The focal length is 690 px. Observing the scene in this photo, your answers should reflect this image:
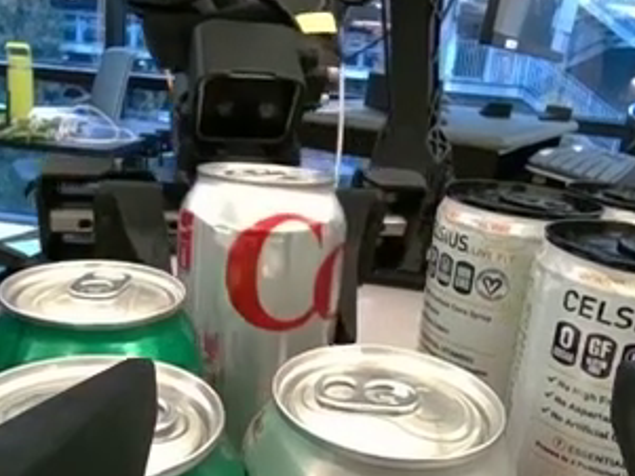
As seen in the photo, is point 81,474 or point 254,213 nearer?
point 81,474

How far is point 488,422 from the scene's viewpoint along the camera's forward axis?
15.8 centimetres

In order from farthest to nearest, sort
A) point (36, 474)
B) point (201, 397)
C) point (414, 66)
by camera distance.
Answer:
point (414, 66) > point (201, 397) > point (36, 474)

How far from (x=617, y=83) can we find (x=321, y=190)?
11.520 ft

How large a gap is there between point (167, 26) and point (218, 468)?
25.4cm

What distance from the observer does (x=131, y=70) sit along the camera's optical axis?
3293 mm

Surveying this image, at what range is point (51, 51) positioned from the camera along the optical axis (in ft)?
11.368

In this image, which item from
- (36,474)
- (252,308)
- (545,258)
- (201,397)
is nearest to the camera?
(36,474)

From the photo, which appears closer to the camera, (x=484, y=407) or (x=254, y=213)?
(x=484, y=407)

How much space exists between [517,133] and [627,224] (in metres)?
1.075

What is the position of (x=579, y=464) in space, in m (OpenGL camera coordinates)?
(0.072, -0.062, -0.185)

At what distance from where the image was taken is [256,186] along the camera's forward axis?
23.8 cm

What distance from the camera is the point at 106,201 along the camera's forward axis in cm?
28.7

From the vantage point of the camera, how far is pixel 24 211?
348.6 centimetres

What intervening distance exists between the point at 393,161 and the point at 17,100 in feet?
6.507

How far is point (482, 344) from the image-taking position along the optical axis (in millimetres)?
239

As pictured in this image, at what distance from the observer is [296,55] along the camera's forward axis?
0.981 feet

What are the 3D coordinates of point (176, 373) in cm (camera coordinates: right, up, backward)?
(-3.4, -3.3, -16.3)

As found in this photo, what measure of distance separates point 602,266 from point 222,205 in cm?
12.0

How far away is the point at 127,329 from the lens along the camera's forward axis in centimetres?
18.7

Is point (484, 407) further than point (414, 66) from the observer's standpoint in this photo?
No

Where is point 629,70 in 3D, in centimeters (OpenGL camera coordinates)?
(149.7, 80.2, -334.9)

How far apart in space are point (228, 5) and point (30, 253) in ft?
1.431
